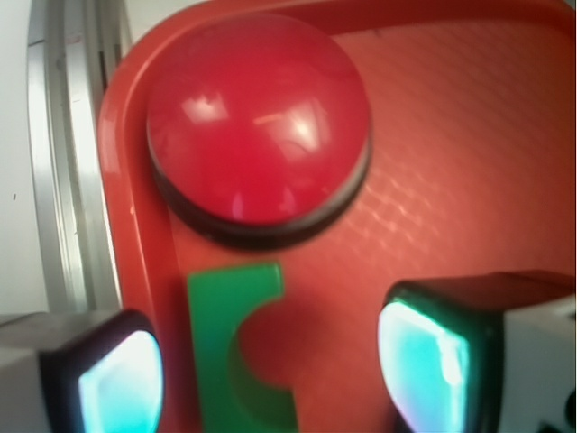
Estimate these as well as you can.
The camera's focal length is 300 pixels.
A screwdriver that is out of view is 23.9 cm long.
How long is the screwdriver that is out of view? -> 23.9 cm
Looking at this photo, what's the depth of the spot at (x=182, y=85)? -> 9.0cm
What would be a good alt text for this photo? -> A gripper reaches into a reddish-orange tray holding a red dome on a black base and a green block with a curved cutout.
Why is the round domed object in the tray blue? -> The round domed object isn't blue; it's red.
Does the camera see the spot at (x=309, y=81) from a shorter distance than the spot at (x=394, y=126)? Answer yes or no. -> yes
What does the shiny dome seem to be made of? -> Smooth, glossy plastic
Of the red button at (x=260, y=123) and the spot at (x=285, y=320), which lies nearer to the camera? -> the red button at (x=260, y=123)
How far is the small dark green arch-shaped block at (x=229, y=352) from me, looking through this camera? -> 9.0cm
